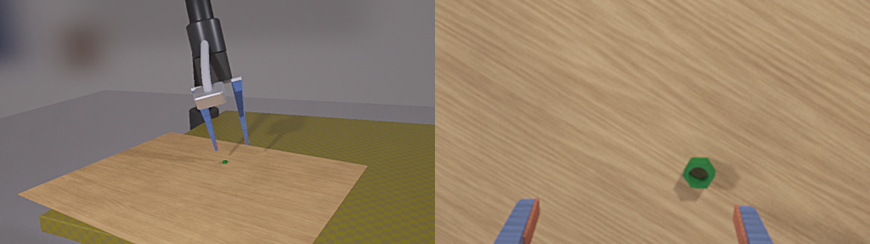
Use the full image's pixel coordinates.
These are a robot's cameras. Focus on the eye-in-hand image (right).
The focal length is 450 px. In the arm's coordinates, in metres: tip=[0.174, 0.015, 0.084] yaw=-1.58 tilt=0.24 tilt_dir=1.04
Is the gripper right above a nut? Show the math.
Nut: pixel (699, 181)
Going straight down, the gripper lands at: (657, 155)
Error right in the image ≈ 0.015 m
Error up in the image ≈ -0.007 m
Image right, in the arm's axes = (cos(yaw), sin(yaw)) = (cos(-1.58), sin(-1.58)) = (-0.009, -1.000)
Image up, in the arm's axes = (-sin(yaw), cos(yaw)) = (1.000, -0.009)
Move = error right · image right + error up · image up = 0.015 · (-0.009, -1.000) + (-0.007) · (1.000, -0.009) = (-0.007, -0.015) m
New position = tip + move = (0.174, 0.015) + (-0.007, -0.015) = (0.167, 0.000) m
Length of the move = √((-0.007)² + (-0.015)²) = 0.017 m
Lined up (within 0.02 m)? 0.017 < 0.02, so yes
